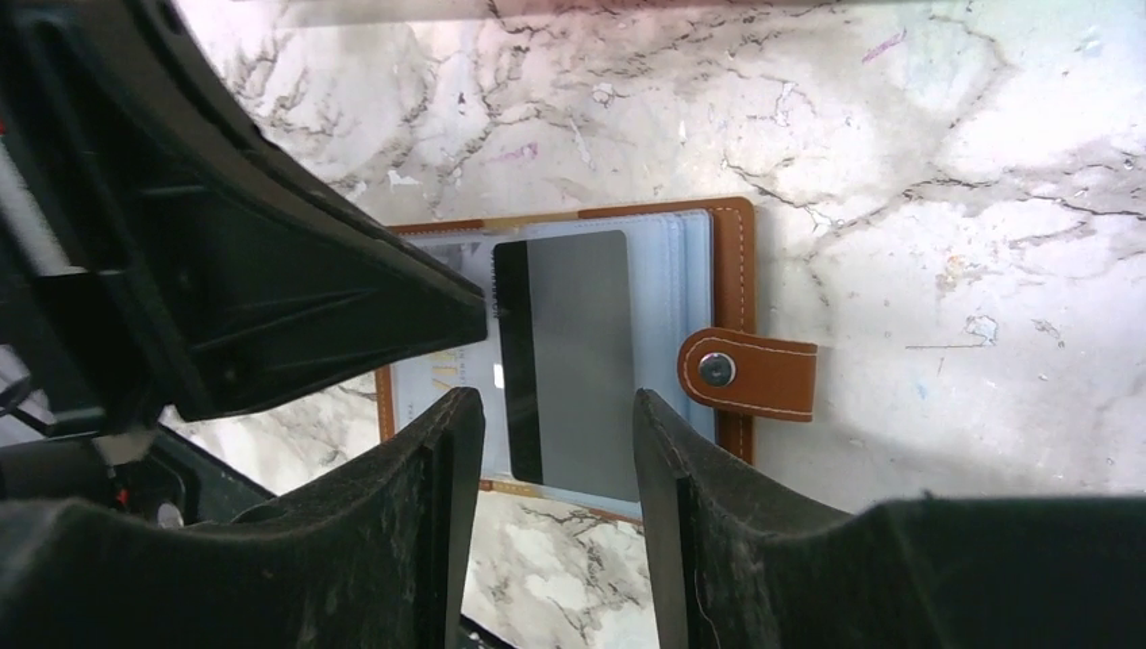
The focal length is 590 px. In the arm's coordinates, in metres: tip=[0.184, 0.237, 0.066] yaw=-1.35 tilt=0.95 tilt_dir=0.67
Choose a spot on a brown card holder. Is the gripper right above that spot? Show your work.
Brown card holder: at (769, 391)
Going straight down, the gripper lands at: (627, 382)
Error right in the image ≈ 0.044 m
Error up in the image ≈ 0.000 m
Image right, in the arm's axes = (cos(yaw), sin(yaw)) = (cos(-1.35), sin(-1.35)) = (0.219, -0.976)
Image up, in the arm's axes = (-sin(yaw), cos(yaw)) = (0.976, 0.219)
Move = error right × image right + error up × image up = 0.044 × (0.219, -0.976) + 0.000 × (0.976, 0.219) = (0.010, -0.043) m
New position = tip + move = (0.184, 0.237) + (0.010, -0.043) = (0.194, 0.194) m
Length of the move = √(0.010² + (-0.043)²) = 0.044 m
Lined up (within 0.02 m)? 0.044 ≥ 0.02, so no
